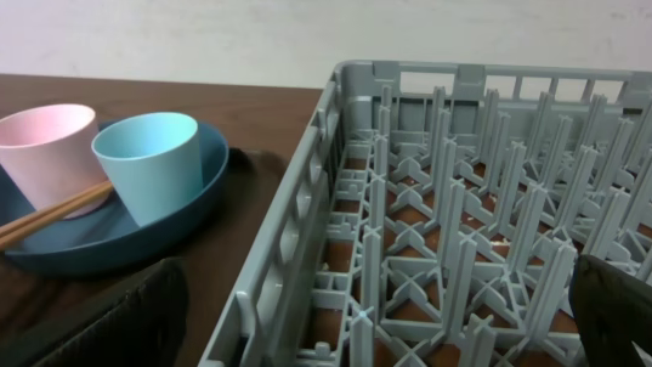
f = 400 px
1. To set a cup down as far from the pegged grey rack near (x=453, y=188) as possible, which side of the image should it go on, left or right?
left
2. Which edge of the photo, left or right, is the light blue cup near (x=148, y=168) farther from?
right
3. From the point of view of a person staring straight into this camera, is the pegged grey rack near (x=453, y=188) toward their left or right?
left
